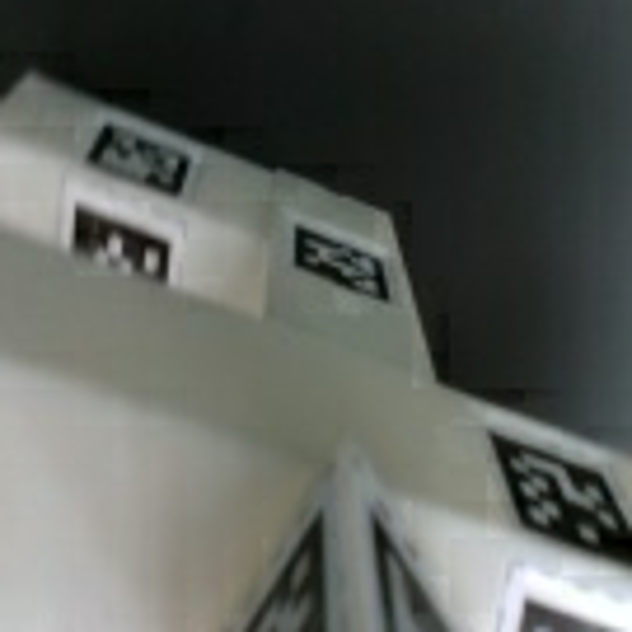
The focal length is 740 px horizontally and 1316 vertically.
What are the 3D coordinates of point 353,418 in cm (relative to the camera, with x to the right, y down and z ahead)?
(0.5, 0.8, 10.2)

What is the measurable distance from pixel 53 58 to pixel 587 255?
137 millimetres

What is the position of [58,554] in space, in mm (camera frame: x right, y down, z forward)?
(-31, 16, 91)

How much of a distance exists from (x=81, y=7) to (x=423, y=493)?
0.123m

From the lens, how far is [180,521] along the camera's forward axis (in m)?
0.091

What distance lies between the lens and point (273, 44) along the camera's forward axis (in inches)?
7.17

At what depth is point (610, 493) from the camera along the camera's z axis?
0.105 m

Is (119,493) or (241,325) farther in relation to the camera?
(241,325)

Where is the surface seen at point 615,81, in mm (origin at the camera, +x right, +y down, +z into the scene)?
(76, -33, 186)

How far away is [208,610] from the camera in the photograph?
0.092m

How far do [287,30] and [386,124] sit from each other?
0.028 meters

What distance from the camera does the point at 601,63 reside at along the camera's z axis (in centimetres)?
18.5

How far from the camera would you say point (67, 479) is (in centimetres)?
8.9

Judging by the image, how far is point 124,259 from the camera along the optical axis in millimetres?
155

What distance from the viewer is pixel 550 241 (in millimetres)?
192

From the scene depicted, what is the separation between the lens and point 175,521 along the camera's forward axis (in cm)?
9.1

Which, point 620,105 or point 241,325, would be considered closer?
point 241,325

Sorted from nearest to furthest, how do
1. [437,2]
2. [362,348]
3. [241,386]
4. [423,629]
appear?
[423,629] → [241,386] → [362,348] → [437,2]

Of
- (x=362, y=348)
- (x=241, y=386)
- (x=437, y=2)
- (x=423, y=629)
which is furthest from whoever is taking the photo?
(x=437, y=2)

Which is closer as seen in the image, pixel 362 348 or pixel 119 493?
pixel 119 493

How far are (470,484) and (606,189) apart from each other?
0.362ft

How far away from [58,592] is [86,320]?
0.065 feet
